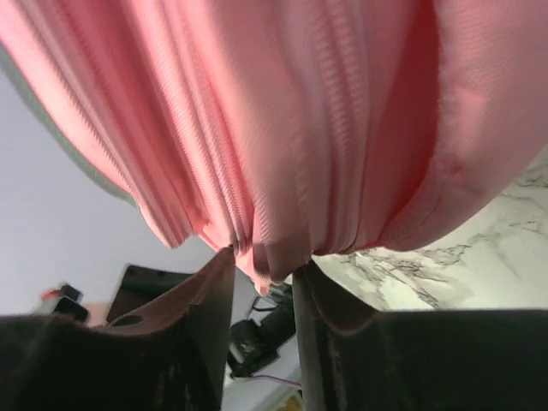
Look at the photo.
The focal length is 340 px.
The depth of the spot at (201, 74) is 7.9 cm.
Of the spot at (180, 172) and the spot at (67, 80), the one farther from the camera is the spot at (180, 172).
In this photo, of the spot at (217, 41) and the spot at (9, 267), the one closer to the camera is the spot at (217, 41).
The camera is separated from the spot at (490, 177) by 9.0 cm.
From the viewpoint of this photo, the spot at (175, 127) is 9.7 cm away.
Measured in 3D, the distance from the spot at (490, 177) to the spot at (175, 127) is 8.9 cm.
